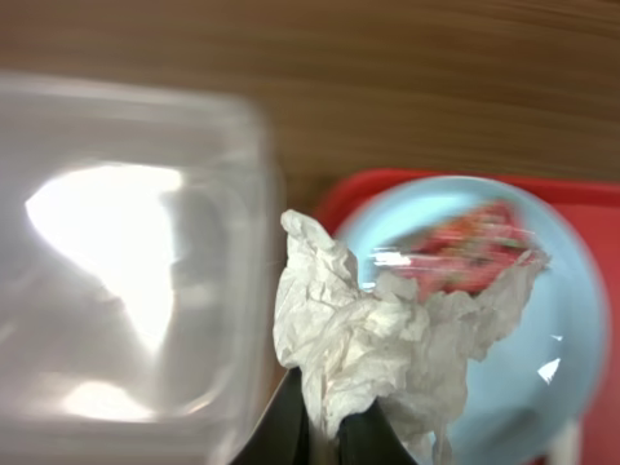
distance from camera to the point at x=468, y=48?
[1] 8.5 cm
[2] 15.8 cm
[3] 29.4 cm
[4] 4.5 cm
3
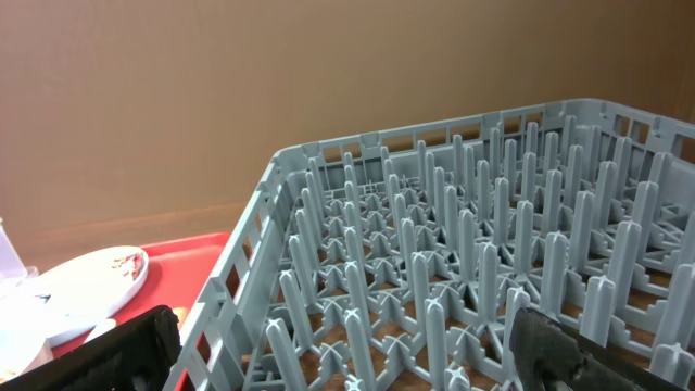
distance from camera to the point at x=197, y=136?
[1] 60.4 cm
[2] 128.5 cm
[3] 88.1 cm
1
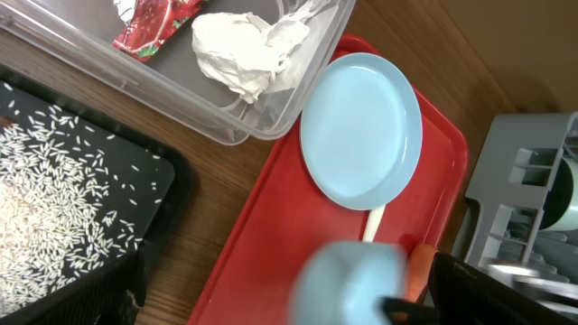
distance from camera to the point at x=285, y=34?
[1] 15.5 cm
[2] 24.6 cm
2
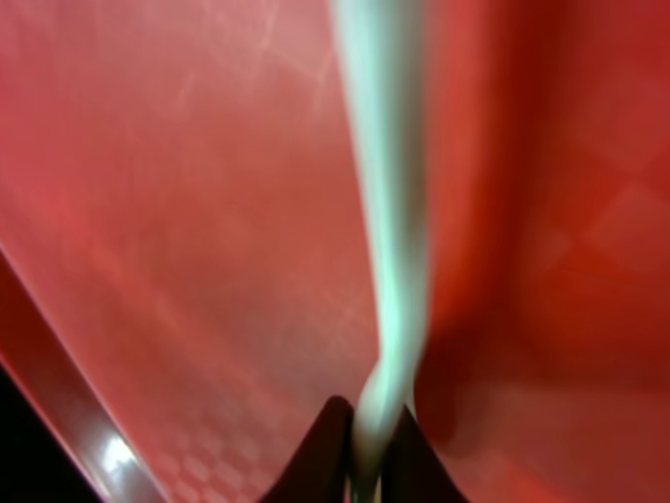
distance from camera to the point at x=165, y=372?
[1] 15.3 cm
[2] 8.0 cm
1
